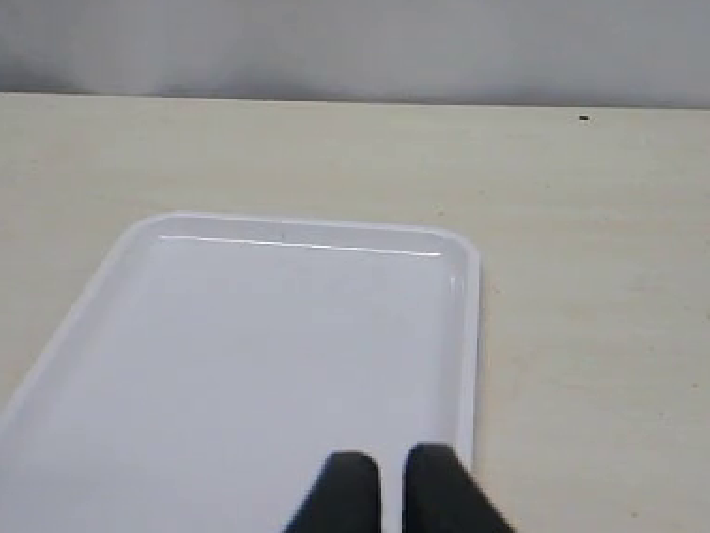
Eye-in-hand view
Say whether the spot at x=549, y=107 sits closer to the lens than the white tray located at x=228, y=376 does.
No.

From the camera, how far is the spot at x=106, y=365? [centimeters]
Somewhere near 44.6 centimeters.

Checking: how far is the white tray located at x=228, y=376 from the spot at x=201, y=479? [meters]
Straight line: 0.066 meters.

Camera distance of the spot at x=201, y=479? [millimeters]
The depth is 383 millimeters.

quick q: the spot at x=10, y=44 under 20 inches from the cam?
No.

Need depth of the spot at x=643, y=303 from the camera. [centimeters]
That's 49.2 centimeters.

